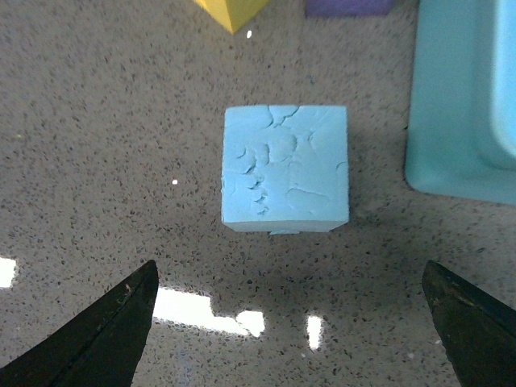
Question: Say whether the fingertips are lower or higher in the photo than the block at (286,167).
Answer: In the photo, the fingertips appear lower than the block at (286,167).

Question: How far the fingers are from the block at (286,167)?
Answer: It measures 0.061 meters.

